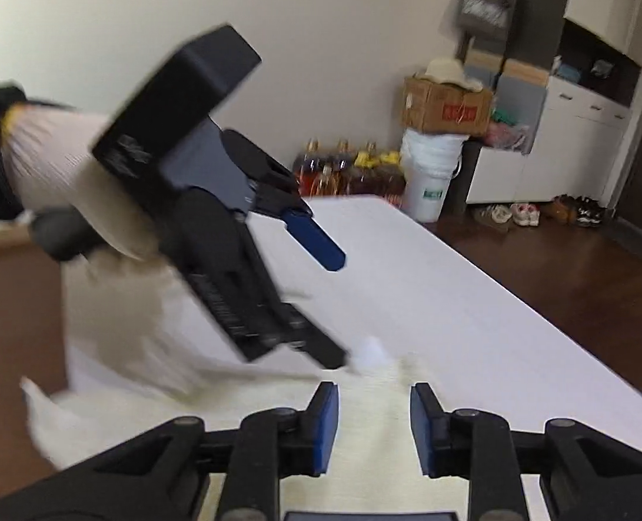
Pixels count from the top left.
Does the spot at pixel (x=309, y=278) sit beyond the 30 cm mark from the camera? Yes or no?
yes

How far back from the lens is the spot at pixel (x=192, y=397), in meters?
0.280 m

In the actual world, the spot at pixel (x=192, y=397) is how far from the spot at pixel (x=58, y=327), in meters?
1.314 m

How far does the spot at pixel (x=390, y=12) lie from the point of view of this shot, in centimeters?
188.4 cm

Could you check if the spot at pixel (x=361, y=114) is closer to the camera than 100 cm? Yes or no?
no

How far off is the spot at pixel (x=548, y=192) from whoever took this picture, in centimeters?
250.8 cm

